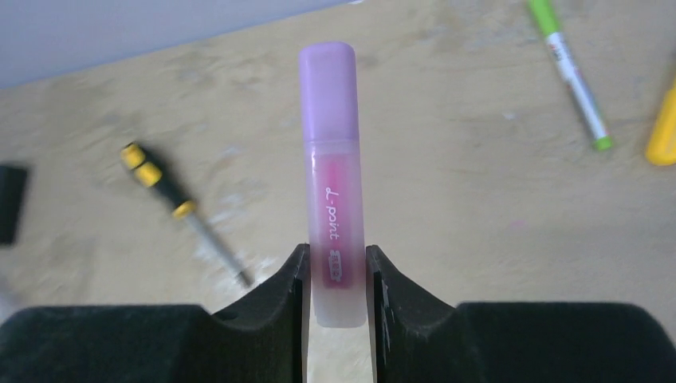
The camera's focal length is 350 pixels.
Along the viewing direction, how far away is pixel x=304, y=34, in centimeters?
34.9 centimeters.
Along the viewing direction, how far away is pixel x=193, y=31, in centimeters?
38.3 centimeters.
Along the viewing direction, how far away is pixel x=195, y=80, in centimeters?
38.1 centimeters.
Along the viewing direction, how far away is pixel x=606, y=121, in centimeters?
25.3 centimeters.
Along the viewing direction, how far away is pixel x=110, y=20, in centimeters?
36.4 centimeters.
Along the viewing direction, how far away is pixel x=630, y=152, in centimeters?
24.4 centimeters.
